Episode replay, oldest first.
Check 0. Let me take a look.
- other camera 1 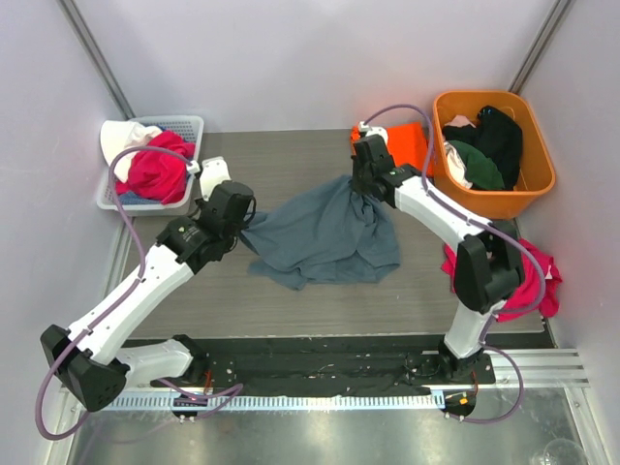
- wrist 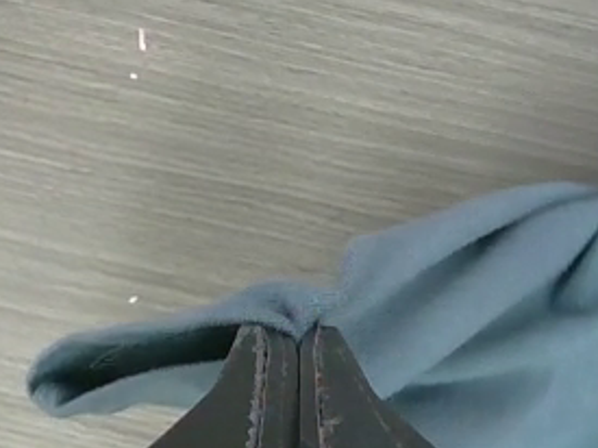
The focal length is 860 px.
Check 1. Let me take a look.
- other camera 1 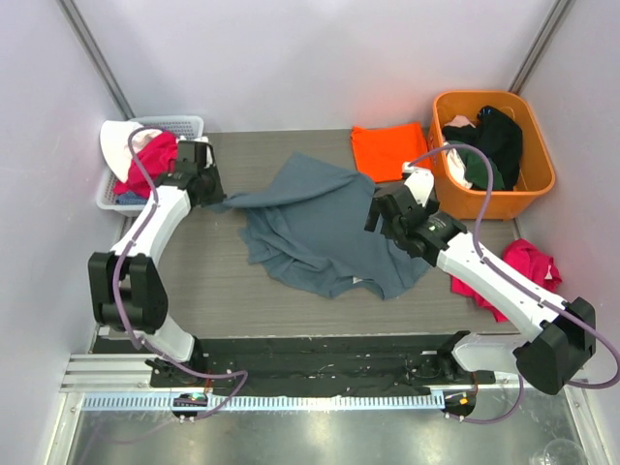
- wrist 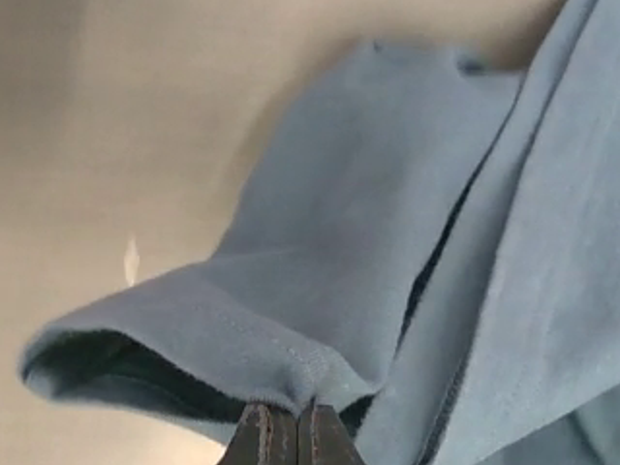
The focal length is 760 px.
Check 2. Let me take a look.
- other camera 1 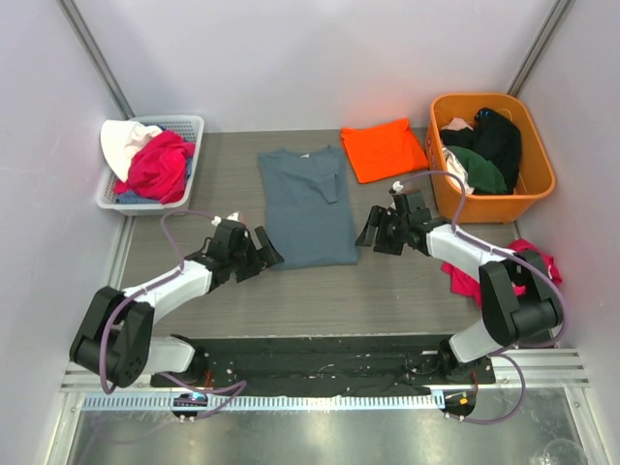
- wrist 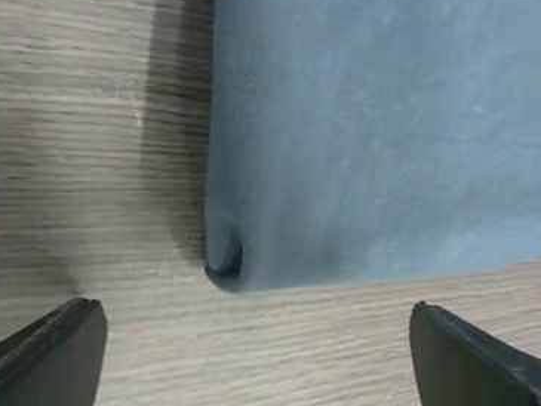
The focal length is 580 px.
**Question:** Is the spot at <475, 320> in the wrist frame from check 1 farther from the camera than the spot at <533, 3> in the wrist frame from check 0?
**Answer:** no

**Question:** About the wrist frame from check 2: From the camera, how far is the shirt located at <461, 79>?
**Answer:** 15.9 centimetres

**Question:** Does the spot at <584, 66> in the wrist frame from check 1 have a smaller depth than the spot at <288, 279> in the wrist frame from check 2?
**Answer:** no

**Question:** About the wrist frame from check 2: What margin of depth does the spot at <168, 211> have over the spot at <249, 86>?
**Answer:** 2.7 centimetres

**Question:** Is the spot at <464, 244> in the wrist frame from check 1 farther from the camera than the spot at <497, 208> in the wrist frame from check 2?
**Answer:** yes

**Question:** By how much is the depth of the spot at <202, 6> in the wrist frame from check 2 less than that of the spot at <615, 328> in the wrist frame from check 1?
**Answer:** 13.6 centimetres

